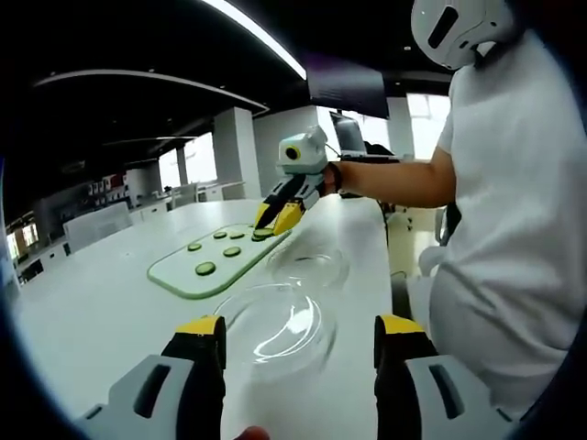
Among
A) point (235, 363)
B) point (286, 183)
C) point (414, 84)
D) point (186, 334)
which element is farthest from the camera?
point (414, 84)

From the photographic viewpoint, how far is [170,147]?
5.263 meters

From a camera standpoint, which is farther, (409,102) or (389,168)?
(409,102)

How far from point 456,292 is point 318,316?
0.165 metres

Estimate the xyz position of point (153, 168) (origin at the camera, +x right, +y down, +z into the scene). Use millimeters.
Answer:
(-5337, -2001, 5415)

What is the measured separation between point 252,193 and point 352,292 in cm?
457.7

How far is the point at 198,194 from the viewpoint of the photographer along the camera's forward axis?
2736 millimetres

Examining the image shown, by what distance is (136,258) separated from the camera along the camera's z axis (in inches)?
13.36

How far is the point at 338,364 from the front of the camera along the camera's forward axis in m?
0.115

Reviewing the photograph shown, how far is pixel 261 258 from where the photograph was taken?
0.309m

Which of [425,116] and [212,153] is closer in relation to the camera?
[425,116]

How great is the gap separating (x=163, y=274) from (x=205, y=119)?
5.350m

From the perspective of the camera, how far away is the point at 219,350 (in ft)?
0.245

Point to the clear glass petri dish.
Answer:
[278, 327]

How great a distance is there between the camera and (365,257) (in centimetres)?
27.3

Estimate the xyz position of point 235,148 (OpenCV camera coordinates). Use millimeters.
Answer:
(-1482, -1726, 4075)

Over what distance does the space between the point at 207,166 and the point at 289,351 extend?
19.112 feet

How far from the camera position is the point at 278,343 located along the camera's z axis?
0.142 metres
